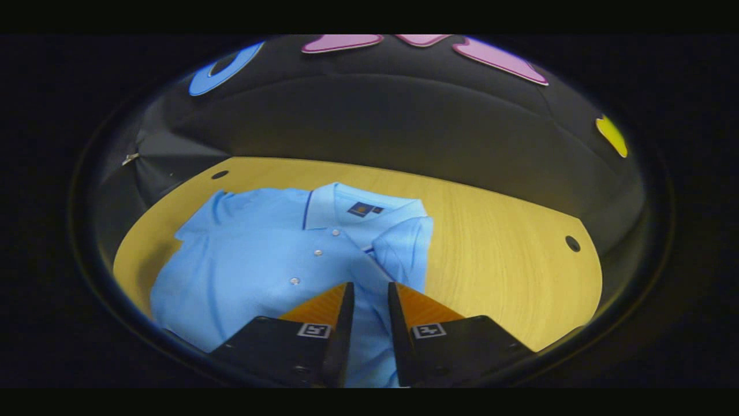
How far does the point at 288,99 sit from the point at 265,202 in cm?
23.3

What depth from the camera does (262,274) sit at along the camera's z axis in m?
0.173

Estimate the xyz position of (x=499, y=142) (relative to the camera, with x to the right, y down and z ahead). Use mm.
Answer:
(223, -138, 242)

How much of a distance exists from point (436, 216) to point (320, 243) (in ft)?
0.589

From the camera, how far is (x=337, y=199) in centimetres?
29.1

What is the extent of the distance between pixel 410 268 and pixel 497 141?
0.278 meters

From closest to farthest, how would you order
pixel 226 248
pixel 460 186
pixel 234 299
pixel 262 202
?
pixel 234 299, pixel 226 248, pixel 262 202, pixel 460 186

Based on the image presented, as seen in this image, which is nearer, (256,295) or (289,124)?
(256,295)

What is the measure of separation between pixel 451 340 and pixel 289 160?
1.641ft

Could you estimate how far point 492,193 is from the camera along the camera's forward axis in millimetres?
346

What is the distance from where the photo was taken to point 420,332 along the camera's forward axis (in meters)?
0.067

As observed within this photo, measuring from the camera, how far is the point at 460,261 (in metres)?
0.208

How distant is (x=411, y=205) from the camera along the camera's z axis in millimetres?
279

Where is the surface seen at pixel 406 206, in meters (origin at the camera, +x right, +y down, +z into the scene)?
(0.056, -0.010, 0.278)

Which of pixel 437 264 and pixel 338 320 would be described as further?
pixel 437 264

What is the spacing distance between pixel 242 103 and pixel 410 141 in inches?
16.03

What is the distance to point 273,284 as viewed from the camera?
0.541 feet

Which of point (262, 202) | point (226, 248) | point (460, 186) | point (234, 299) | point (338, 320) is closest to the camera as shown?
point (338, 320)

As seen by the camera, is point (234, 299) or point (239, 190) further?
point (239, 190)

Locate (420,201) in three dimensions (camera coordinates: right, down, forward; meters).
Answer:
(0.079, -0.019, 0.285)

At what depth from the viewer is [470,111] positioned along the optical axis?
0.216 meters

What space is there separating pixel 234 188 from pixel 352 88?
0.330 metres

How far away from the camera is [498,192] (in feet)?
1.124
